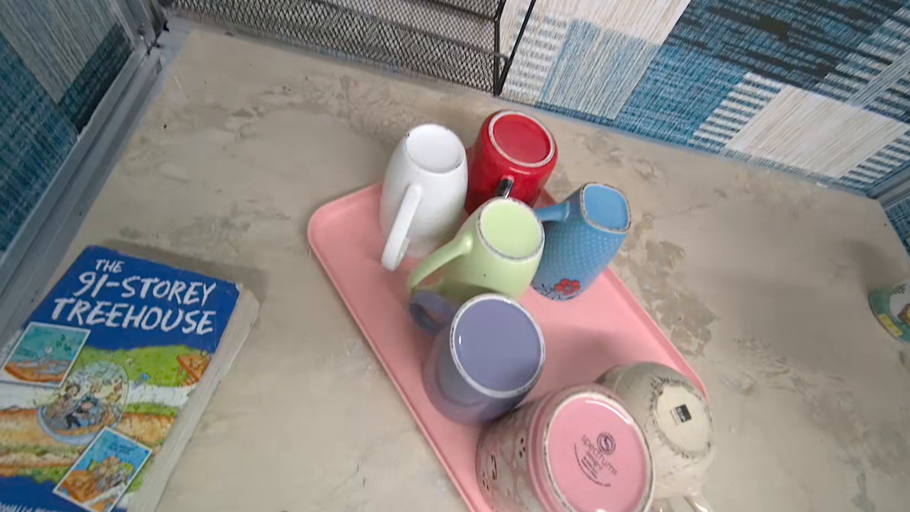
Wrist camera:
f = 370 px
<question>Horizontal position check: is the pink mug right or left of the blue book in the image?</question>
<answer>right</answer>
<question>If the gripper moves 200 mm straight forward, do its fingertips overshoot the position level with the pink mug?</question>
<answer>Yes.</answer>
